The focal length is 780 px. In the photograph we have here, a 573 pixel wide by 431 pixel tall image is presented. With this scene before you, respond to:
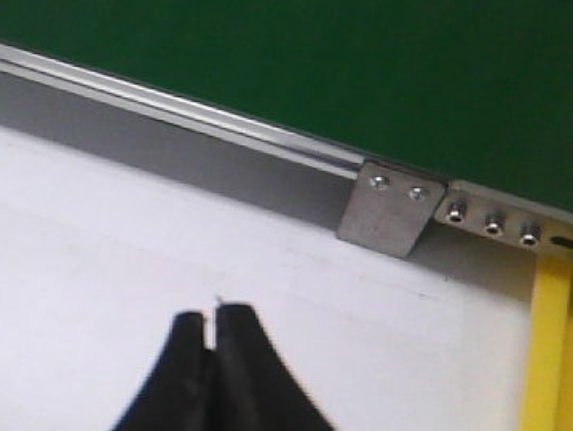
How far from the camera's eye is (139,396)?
8.8cm

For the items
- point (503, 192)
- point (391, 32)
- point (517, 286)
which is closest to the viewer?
point (503, 192)

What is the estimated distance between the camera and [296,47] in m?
0.33

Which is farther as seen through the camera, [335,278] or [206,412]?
[335,278]

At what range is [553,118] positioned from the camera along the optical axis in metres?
0.33

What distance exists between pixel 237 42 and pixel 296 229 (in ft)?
0.31

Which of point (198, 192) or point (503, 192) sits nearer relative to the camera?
point (503, 192)

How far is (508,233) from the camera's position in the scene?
1.050ft

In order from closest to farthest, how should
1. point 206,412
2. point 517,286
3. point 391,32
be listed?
point 206,412 < point 391,32 < point 517,286

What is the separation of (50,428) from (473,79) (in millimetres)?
225

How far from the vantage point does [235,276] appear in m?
0.36

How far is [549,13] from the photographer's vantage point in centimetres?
35.6

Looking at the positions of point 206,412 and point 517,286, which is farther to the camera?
point 517,286

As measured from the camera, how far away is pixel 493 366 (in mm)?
354

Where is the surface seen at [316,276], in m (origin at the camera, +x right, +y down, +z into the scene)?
(0.013, 0.028, 0.362)

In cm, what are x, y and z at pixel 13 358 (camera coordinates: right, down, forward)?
(-11.5, 6.0, 32.8)

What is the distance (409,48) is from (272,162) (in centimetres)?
8.9

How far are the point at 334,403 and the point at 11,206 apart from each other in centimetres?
17.0

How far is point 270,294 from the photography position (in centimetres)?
35.5

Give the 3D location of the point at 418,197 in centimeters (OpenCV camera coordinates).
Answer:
(5.2, -0.8, 32.0)

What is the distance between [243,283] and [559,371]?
0.13 metres

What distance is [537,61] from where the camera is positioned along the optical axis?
0.34 metres

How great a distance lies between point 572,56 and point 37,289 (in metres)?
0.25
